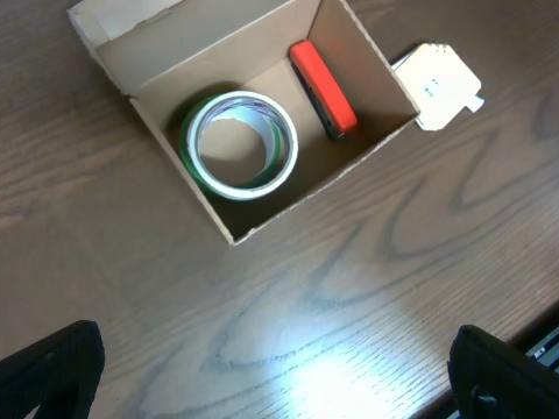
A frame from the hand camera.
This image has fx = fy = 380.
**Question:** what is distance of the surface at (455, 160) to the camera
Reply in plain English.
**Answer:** That's 424 mm.

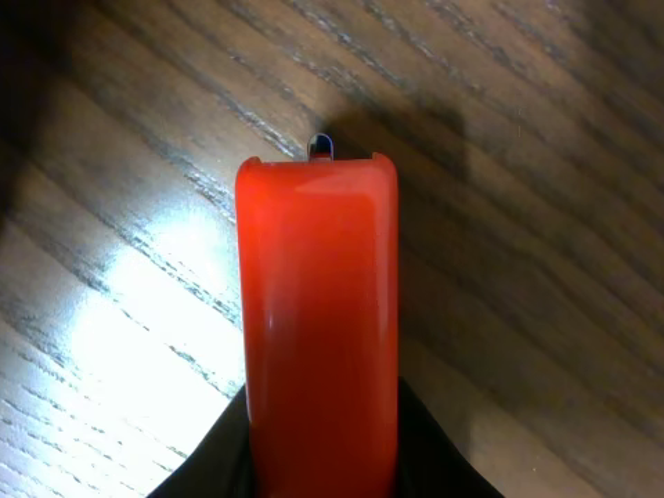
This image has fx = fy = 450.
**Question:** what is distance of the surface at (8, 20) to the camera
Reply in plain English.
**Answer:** That's 80 mm.

